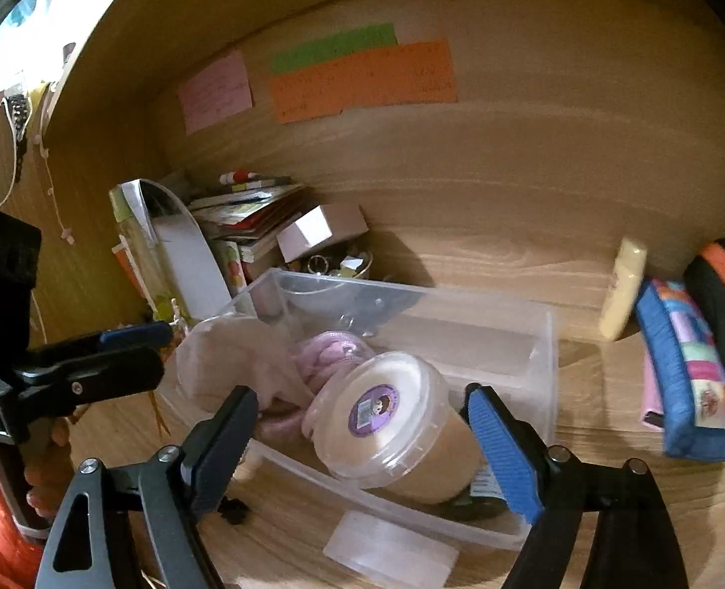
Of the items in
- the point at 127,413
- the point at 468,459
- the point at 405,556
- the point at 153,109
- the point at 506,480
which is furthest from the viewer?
the point at 153,109

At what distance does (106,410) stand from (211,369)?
276mm

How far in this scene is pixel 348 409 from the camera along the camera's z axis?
0.145m

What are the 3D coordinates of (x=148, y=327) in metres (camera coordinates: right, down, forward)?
(-0.144, 0.020, 0.170)

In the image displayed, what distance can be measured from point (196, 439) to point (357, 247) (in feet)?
0.934

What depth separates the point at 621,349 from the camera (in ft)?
0.729

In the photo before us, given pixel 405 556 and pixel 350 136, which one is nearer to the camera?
pixel 405 556

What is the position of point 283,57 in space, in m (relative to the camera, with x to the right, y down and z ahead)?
(-0.088, -0.271, 0.264)

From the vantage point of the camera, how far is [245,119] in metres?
0.331

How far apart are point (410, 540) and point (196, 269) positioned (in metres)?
0.347

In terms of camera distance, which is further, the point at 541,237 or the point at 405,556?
the point at 541,237

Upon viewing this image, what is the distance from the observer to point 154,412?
0.843 ft

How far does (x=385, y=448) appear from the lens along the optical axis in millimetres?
112

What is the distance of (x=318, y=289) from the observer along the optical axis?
28.2 centimetres

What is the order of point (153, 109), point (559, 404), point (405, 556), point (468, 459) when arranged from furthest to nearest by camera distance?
point (153, 109), point (559, 404), point (468, 459), point (405, 556)

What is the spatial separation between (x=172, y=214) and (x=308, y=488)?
0.305 m

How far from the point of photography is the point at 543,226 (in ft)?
0.864

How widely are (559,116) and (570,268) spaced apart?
15.6 centimetres

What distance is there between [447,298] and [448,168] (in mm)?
139

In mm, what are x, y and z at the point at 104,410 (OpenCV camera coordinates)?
(-322, 139, 262)

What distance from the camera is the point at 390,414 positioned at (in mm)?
124

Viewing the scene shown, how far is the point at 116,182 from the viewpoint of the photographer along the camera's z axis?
0.345m

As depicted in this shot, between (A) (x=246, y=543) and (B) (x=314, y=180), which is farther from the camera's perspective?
(B) (x=314, y=180)
